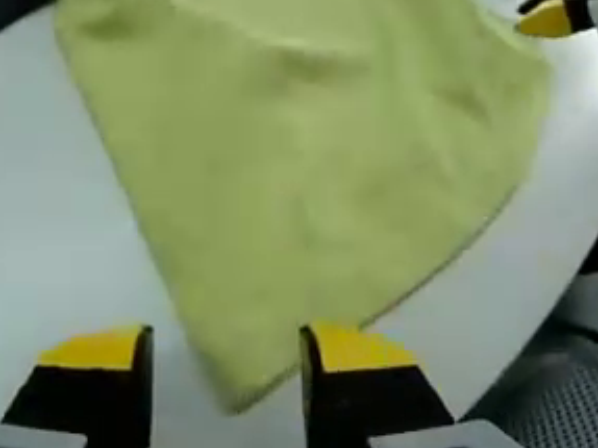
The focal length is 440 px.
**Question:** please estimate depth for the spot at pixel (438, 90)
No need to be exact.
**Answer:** approx. 24 centimetres

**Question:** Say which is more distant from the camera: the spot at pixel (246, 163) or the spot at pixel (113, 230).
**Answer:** the spot at pixel (246, 163)

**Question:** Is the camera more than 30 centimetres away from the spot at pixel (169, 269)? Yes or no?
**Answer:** no

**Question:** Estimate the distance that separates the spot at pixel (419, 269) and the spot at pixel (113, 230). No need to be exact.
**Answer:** approx. 12 centimetres

